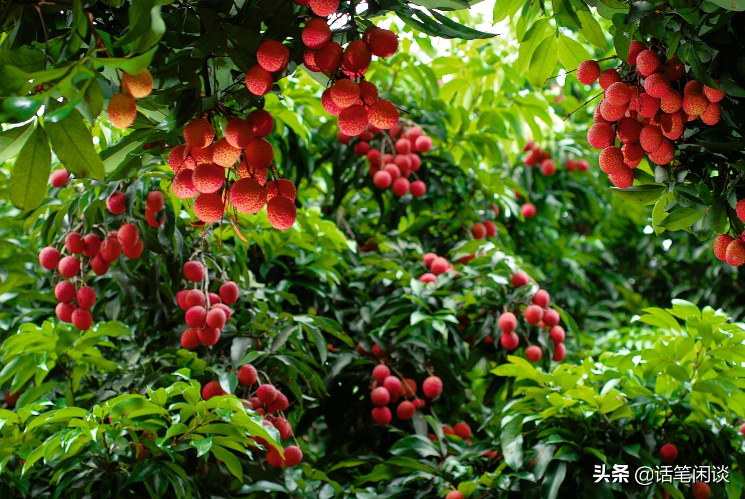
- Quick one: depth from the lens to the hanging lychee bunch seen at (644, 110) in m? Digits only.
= 1.34
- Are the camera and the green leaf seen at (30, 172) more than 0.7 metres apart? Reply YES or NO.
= YES
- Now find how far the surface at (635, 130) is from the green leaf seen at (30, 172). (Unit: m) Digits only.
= 0.76
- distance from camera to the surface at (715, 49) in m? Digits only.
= 1.34
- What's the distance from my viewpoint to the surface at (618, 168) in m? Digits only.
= 1.41
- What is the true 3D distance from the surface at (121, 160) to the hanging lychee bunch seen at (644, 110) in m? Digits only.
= 0.67
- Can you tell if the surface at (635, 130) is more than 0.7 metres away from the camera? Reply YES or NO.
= YES
